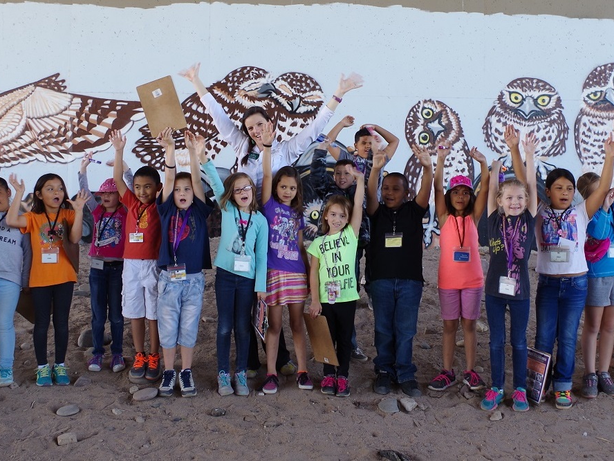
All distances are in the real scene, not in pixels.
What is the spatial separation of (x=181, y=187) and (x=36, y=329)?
142cm

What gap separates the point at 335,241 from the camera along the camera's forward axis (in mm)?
4434

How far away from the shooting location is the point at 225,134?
4935mm

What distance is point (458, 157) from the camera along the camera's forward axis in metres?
8.29

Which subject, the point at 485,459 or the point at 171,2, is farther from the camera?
the point at 171,2

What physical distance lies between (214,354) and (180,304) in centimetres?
101

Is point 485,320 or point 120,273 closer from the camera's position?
point 120,273

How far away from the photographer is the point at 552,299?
4380 mm

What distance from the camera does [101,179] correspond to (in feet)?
25.8

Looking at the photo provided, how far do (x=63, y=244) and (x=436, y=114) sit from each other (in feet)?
17.0

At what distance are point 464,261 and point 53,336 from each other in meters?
3.58

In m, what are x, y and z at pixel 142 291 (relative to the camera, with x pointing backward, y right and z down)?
(-4.64, -1.17, 0.44)

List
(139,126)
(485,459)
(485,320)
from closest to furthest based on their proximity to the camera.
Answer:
(485,459)
(485,320)
(139,126)

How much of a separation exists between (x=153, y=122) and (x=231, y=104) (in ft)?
10.9

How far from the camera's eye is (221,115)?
4.99 m

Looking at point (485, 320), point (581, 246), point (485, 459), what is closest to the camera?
point (485, 459)

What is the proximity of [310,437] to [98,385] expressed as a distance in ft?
5.52

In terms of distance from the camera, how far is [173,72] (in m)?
7.93

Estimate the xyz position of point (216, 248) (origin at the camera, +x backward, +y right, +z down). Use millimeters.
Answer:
(-7922, -1109, 214)

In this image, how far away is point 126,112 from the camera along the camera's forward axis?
7.87 meters

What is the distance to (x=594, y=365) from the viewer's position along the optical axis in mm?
4663

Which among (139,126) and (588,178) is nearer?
(588,178)

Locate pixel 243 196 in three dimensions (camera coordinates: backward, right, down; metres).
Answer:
(-4.38, -0.43, -0.23)
